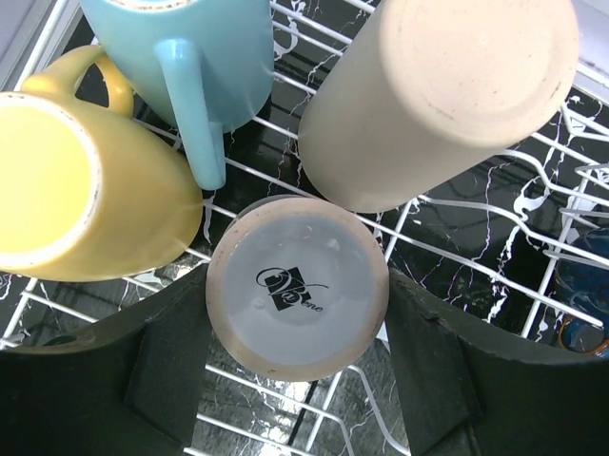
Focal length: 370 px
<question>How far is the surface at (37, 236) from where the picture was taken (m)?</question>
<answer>0.116 m</answer>
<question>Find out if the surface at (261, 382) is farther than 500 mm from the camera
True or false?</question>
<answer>false</answer>
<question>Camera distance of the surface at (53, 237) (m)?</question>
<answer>0.117 m</answer>
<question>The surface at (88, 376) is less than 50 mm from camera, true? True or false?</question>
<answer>false</answer>
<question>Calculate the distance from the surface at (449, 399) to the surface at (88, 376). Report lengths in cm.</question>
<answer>7.5 cm</answer>
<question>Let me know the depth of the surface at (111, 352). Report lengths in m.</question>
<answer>0.070 m</answer>
